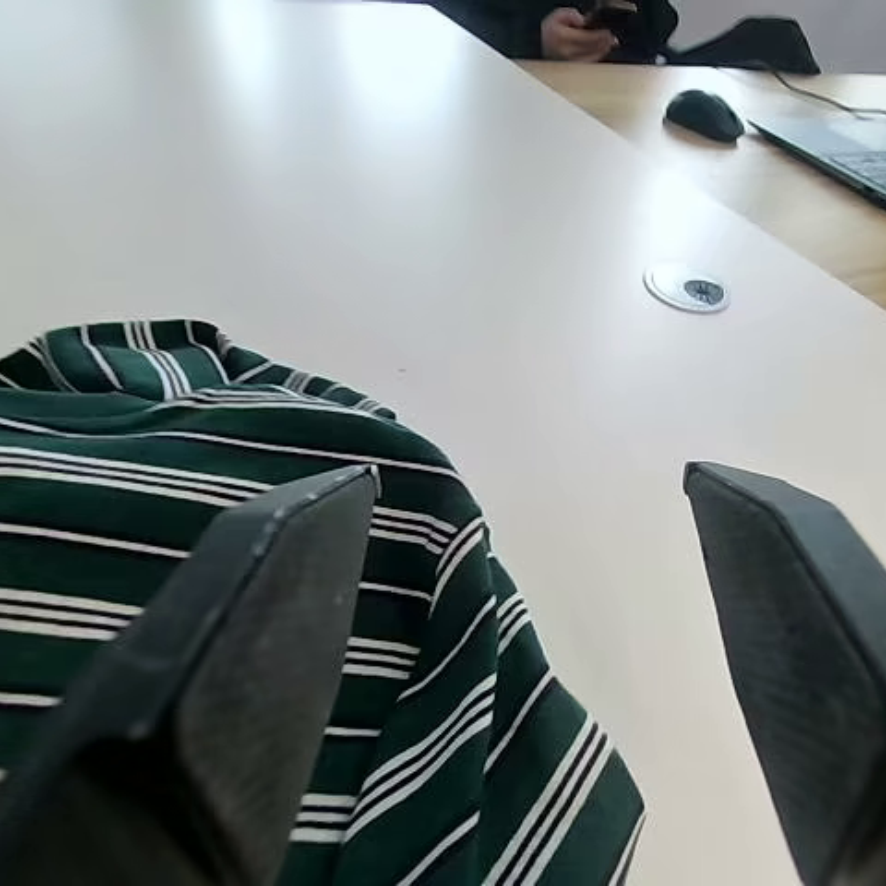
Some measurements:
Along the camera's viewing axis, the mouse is 0.611 meters out.
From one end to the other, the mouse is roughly 0.088 meters.
